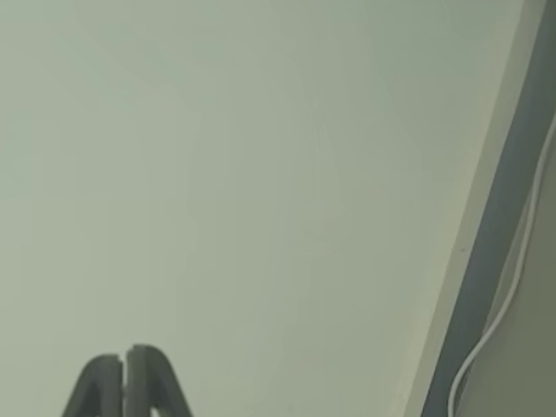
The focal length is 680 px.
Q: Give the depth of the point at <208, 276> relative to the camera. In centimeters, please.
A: I'd estimate 73.8 centimeters.
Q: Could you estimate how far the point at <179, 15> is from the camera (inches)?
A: It's about 24.8 inches away.
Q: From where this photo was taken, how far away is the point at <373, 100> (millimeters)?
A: Somewhere near 726 millimeters.
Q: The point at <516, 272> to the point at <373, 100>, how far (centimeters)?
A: It comes to 26.5 centimeters.
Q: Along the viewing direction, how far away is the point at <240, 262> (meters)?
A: Roughly 0.746 meters from the viewpoint.
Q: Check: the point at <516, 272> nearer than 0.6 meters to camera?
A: No
